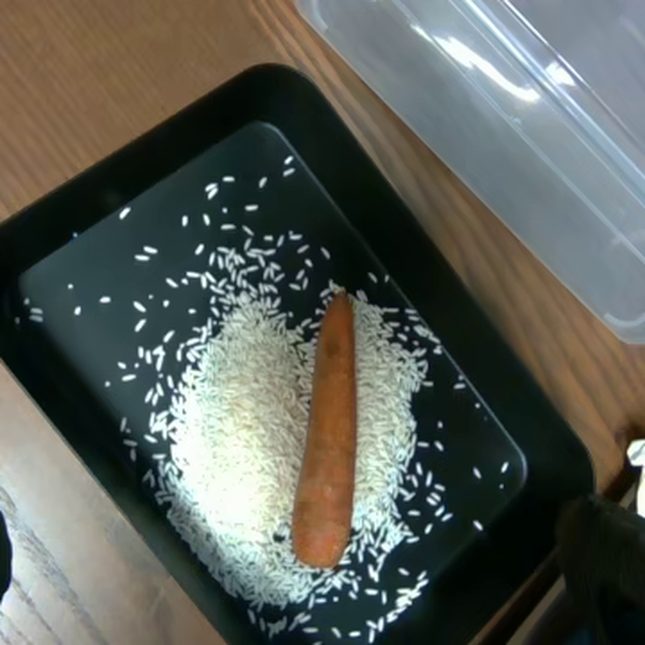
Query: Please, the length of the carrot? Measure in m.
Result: The length of the carrot is about 0.130 meters.
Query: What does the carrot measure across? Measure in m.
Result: A gripper closing on the carrot needs an opening of about 0.023 meters.
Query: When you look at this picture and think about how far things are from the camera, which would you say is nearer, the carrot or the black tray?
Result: Of the carrot and the black tray, the one in front from the camera's view is the carrot.
